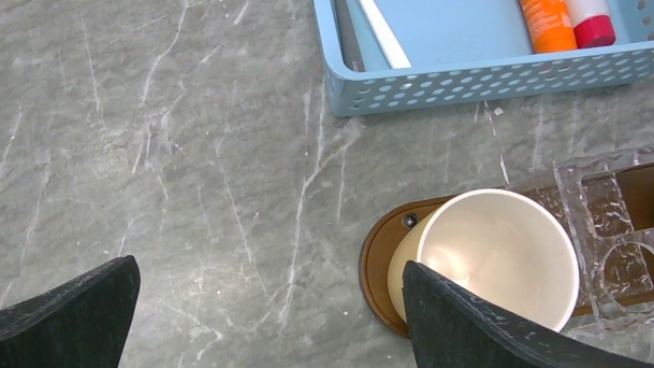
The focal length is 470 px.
[request] If I wanted my jaws lined up with the red cap, how far would I slide sideways?
[reply] 24.6cm right
[request] Quick one: lateral offset from the jaws to the thin white toothbrush?
[reply] 8.5cm right
[request] Would the gripper still be short of the red cap after advancing 47cm in the direction it points?
[reply] nope
